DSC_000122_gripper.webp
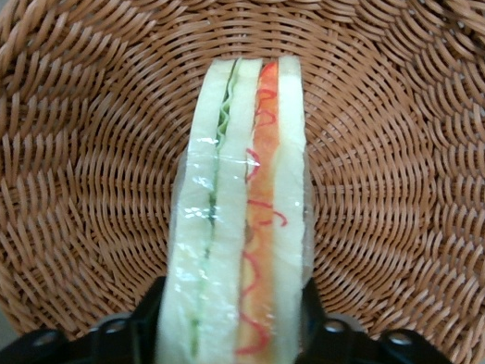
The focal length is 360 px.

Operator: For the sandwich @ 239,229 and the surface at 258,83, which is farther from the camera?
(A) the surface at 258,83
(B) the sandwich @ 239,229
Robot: A
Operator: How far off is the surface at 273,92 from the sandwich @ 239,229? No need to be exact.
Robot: 6 cm
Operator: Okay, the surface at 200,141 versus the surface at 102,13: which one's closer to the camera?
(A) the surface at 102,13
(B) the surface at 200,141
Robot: B
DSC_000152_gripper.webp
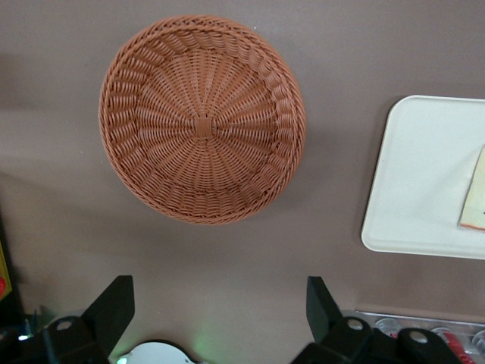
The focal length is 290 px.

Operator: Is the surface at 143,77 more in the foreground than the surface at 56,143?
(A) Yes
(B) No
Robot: A
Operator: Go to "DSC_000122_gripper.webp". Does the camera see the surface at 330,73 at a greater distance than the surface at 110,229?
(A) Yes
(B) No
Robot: B
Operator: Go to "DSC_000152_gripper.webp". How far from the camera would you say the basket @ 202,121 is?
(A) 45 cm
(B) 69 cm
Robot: A
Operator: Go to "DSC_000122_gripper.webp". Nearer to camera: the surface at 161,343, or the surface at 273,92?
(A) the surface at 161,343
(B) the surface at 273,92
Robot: A
